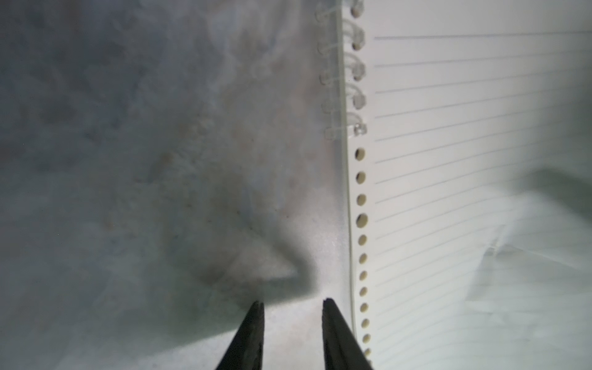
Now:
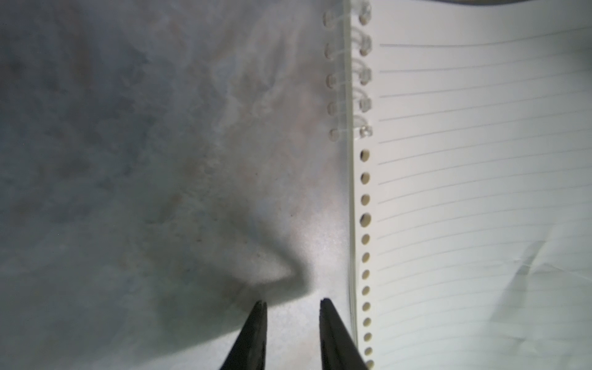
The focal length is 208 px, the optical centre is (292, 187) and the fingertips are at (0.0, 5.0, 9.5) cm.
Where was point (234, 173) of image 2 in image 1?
[228, 136]
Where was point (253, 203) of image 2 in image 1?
[248, 170]
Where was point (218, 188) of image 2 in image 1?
[211, 151]
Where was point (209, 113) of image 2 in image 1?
[205, 68]
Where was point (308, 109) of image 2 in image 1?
[308, 76]
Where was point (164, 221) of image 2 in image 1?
[153, 181]
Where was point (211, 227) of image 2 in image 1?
[202, 193]
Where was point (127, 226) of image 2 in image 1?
[114, 183]
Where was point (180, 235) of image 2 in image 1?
[169, 197]
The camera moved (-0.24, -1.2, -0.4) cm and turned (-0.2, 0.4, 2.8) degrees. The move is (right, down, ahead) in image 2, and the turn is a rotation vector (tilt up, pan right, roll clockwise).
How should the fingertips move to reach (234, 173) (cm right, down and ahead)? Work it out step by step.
Same point in image 1: (228, 136)
Lens distortion: small
Corrected for the turn = (228, 136) rotated by (0.2, -0.4, -2.8) degrees = (224, 138)
Shift in y = 138 - 173 = -35 px
Pixels from centre = 138 - 187 = -49 px
Depth = (focal length · move down - pixels from centre · move ahead) / shift = (208 · (-1.2) - (-49) · (-0.4)) / (-35) = (-249.6 - 19.6) / (-35) = -269.2 / (-35) = 7.7 cm
Right of the camera = (x - centre x) · depth / focal length = (234 - 292) · 7.7 / 208 = -2.1 cm
Down from the camera = (y - centre y) · depth / focal length = (173 - 187) · 7.7 / 208 = -0.5 cm
From the fingertips = (right, down, depth) - fingertips = (-2.1, -0.5, 7.7) - (0.0, 5.0, 9.5) = (-2.1, -5.5, -1.8) cm
Would the fingertips close on that exact spot? no
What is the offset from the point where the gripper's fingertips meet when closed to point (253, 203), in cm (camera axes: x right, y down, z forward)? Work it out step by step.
Same point in image 1: (248, 170)
Lens distortion: small
Corrected for the turn = (248, 170) rotated by (0.2, -0.4, -2.8) degrees = (246, 171)
Shift in y = 171 - 203 = -32 px
Pixels from centre = 171 - 187 = -16 px
Depth = (focal length · move down - pixels from centre · move ahead) / shift = (208 · (-1.2) - (-16) · (-0.4)) / (-32) = (-249.6 - 6.4) / (-32) = -256 / (-32) = 8.0 cm
Right of the camera = (x - centre x) · depth / focal length = (253 - 292) · 8.0 / 208 = -1.5 cm
Down from the camera = (y - centre y) · depth / focal length = (203 - 187) · 8.0 / 208 = 0.6 cm
From the fingertips = (right, down, depth) - fingertips = (-1.5, 0.6, 8.0) - (0.0, 5.0, 9.5) = (-1.5, -4.4, -1.5) cm
Would the fingertips close on that exact spot? no
